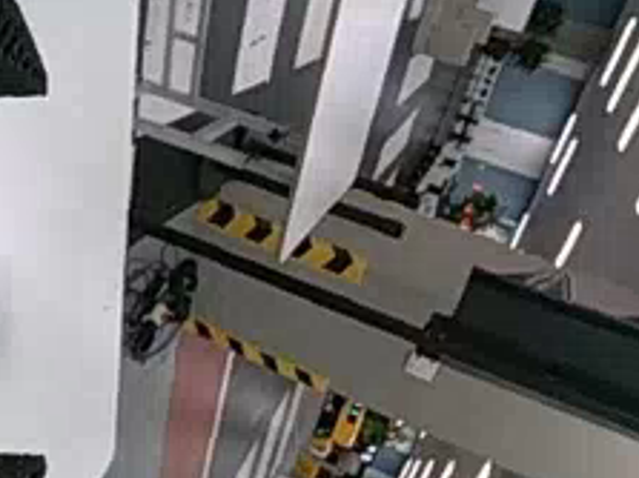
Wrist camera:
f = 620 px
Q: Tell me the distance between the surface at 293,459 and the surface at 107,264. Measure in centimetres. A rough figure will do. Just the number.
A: 993
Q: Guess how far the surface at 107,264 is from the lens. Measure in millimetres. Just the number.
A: 664
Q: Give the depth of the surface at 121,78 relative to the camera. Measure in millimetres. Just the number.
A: 569
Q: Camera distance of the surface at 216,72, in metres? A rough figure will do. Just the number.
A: 2.50
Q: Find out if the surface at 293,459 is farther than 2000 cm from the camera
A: No
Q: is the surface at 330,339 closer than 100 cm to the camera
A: No
